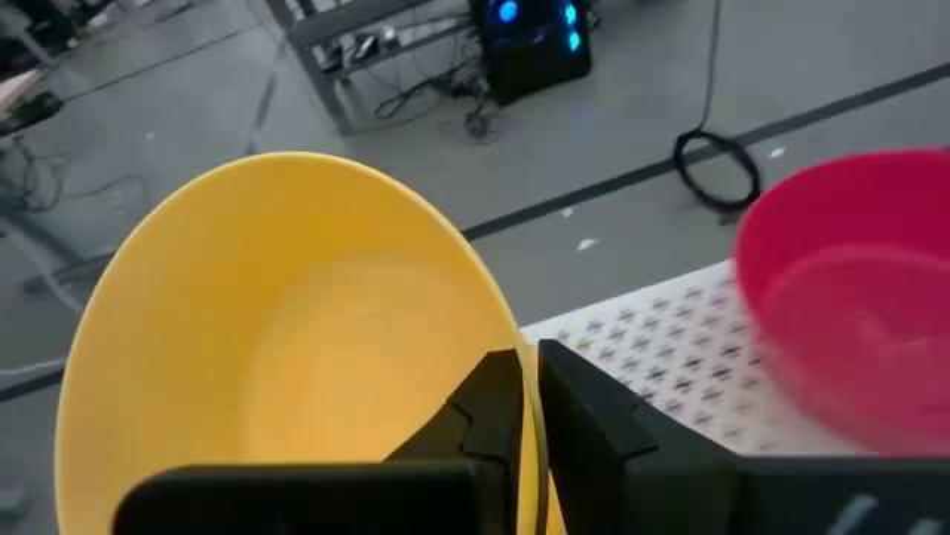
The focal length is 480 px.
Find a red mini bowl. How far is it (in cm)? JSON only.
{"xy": [842, 245], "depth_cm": 20.9}
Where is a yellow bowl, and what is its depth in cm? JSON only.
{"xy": [299, 312], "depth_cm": 14.2}
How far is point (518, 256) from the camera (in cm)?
165.2
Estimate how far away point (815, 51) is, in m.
1.876
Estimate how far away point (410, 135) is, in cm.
236.6
